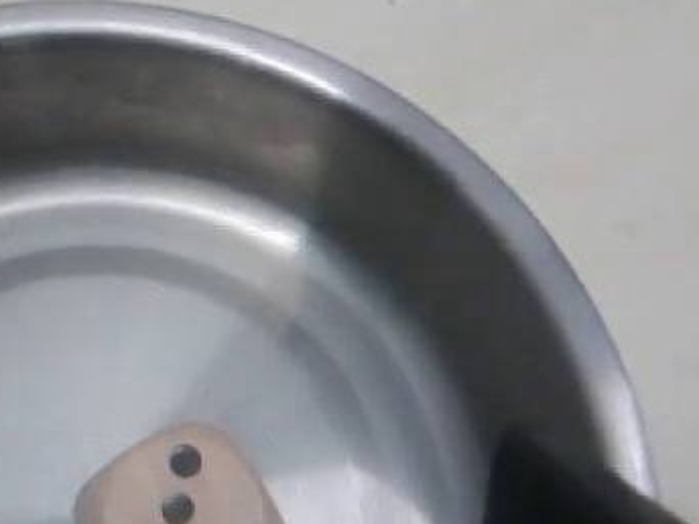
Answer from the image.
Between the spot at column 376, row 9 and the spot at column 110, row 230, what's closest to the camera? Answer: spot at column 110, row 230
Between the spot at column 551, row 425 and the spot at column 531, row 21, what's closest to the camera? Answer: spot at column 551, row 425
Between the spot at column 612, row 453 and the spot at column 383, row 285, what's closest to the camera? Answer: spot at column 612, row 453
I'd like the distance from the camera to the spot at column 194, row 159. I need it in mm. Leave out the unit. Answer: 215
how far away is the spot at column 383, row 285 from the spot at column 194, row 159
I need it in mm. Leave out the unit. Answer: 49
